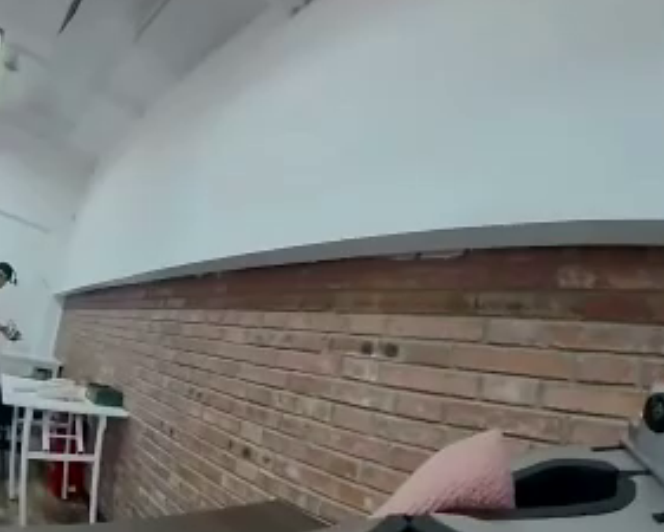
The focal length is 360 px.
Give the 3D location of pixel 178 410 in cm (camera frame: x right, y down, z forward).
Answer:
(-64.6, 56.1, 135.9)

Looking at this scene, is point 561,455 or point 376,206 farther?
point 376,206

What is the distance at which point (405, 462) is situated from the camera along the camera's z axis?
0.679m

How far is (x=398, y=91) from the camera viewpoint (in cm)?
94.2

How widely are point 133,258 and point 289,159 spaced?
1.250m

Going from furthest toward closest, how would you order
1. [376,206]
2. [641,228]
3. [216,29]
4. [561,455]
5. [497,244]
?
[216,29], [376,206], [497,244], [641,228], [561,455]

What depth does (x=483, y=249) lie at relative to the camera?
74.7 centimetres

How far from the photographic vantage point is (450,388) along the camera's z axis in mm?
678

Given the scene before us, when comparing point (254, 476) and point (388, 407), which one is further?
point (254, 476)

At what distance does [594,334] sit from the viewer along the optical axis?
0.531m

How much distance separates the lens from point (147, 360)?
1.706 metres

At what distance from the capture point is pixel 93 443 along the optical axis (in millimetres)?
1625

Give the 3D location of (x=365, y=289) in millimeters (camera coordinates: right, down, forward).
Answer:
(85, 60, 927)

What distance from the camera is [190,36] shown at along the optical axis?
2549 millimetres

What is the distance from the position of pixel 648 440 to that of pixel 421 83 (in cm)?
96.5

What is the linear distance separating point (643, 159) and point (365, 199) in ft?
1.906

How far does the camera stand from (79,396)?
1741mm

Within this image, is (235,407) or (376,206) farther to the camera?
(235,407)

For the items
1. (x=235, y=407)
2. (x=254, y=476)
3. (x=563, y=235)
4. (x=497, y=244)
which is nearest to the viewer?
(x=563, y=235)

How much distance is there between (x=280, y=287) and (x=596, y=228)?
35.61 inches

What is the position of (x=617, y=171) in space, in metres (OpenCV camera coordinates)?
(0.469, -0.184, 0.491)

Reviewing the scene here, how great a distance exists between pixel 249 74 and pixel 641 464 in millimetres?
2040

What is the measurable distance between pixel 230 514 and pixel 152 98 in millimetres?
3649
